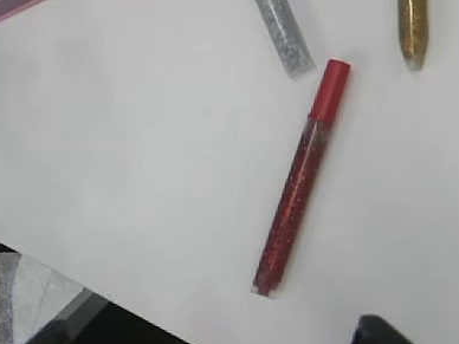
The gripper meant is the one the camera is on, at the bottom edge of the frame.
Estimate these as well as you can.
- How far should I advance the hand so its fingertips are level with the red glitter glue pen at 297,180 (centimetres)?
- 18.5 cm
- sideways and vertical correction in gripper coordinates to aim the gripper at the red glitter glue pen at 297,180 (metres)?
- right by 0.050 m, down by 0.038 m
